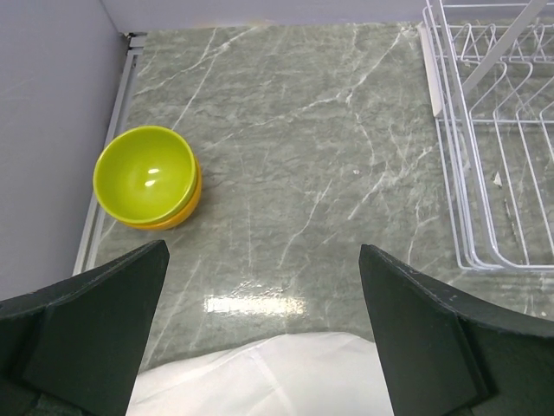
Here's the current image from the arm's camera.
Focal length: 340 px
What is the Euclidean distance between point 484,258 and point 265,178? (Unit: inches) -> About 11.0 inches
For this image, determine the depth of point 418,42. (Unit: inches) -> About 20.4 inches
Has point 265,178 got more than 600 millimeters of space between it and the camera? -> Nope
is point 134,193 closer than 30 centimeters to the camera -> Nope
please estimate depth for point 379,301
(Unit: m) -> About 0.121 meters
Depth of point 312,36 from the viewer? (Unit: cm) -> About 53.5 centimeters
